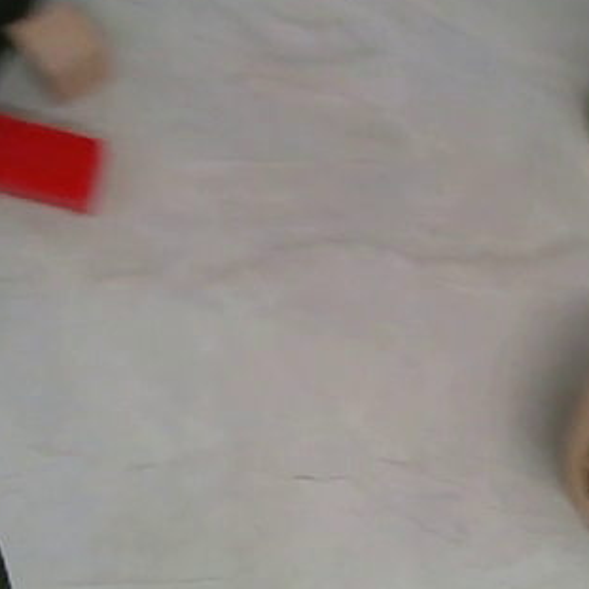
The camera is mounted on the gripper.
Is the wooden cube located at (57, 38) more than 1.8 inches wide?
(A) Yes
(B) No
(B)
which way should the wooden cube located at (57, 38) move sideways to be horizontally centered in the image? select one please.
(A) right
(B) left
(A)
